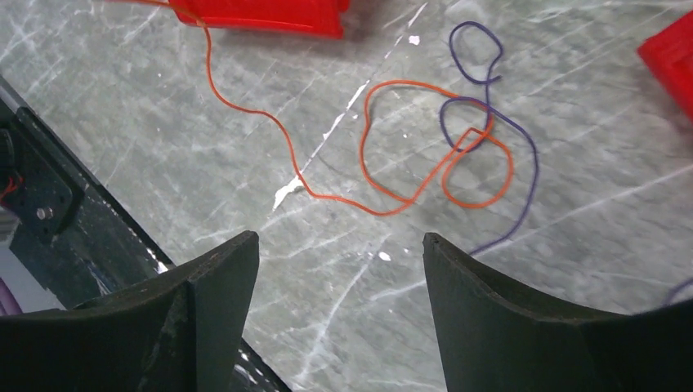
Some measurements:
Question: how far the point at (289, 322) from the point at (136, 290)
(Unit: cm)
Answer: 20.0

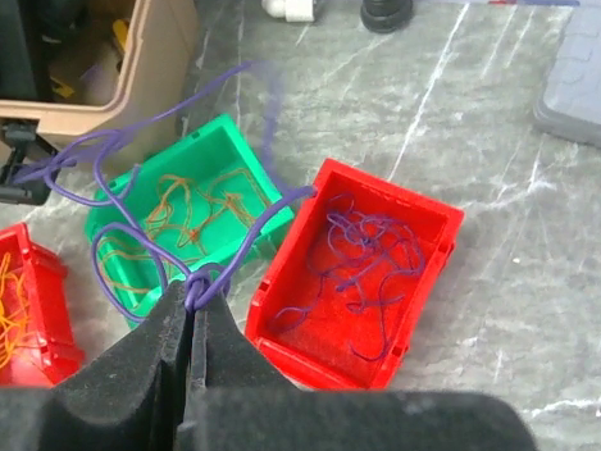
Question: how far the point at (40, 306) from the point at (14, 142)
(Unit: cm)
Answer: 14.5

